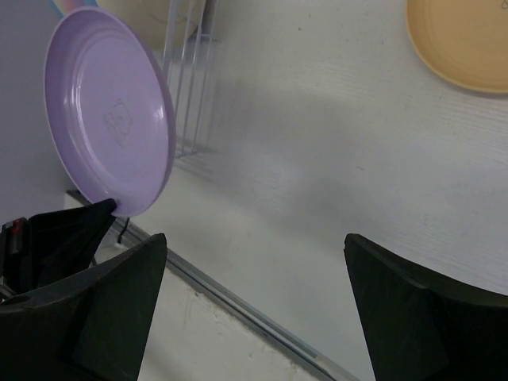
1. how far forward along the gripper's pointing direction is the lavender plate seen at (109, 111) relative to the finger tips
That'd be 201 mm.
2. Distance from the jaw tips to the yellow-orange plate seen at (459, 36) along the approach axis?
About 243 mm.
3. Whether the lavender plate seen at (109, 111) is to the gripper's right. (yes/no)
no
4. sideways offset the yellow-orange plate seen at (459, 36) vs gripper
Looks like 208 mm right.
